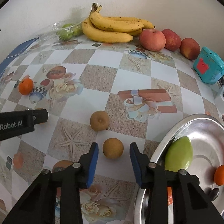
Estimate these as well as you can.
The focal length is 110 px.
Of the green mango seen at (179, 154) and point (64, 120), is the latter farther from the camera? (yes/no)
Yes
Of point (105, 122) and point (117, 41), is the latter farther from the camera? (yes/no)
Yes
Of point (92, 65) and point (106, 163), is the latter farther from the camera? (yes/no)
No
